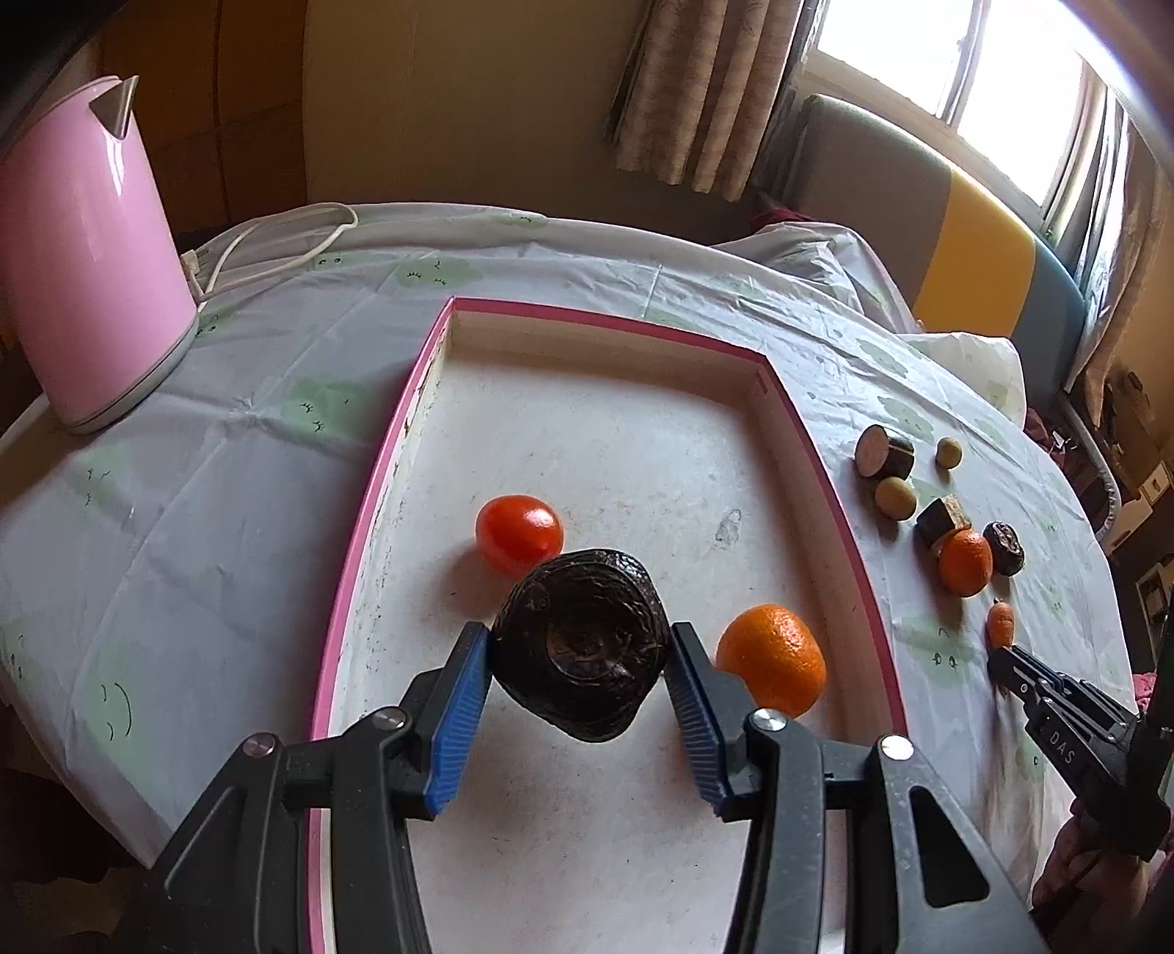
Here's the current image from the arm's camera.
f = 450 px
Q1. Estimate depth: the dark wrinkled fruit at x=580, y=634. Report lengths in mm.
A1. ~110 mm

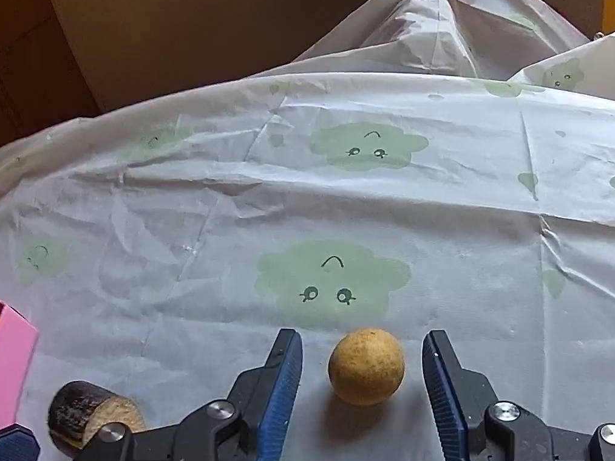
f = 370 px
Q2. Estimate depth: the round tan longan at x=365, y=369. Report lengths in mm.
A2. ~113 mm

